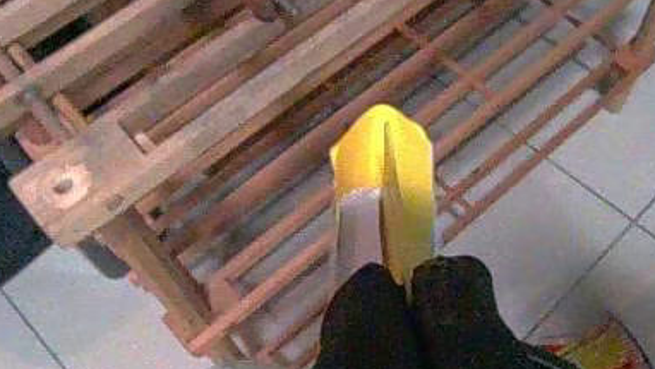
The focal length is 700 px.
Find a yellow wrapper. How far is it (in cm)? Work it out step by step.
Location: (381, 184)
Opposite edges: (335, 197), (434, 192)
Span in pixels = √((434 - 335)² + (197 - 192)²) = 99 px
Physical span ≈ 1.9 cm
Depth = focal length · physical span / span in pixels = 700 · 1.9 / 99 = 13.4 cm
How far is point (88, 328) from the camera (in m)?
0.793
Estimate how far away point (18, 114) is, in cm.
32.8
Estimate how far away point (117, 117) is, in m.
0.307
